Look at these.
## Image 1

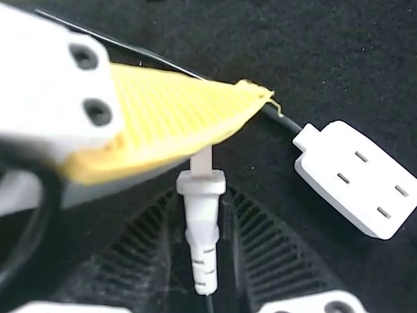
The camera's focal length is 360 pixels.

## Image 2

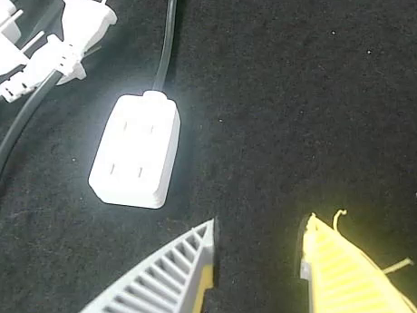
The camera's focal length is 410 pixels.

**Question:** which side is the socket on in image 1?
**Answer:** Right

